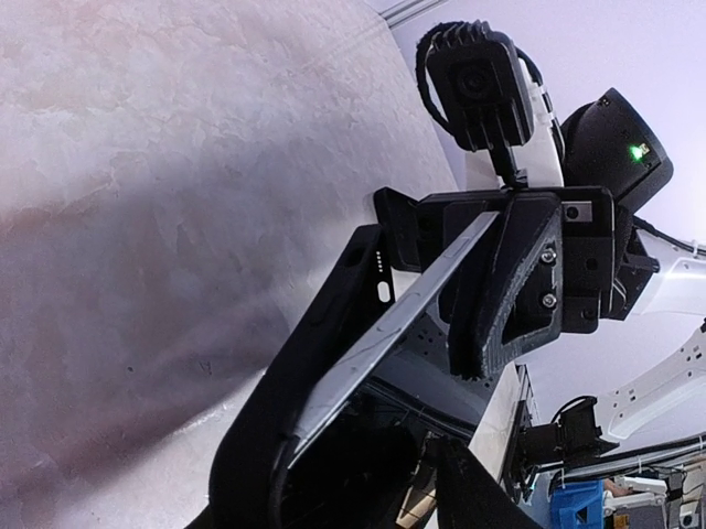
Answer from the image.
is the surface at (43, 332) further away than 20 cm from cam No.
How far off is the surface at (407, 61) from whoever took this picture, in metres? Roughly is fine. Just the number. 0.67
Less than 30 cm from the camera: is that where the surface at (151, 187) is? Yes.
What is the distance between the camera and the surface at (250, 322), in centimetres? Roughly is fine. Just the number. 18
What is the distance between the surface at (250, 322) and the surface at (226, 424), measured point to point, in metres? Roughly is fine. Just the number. 0.05
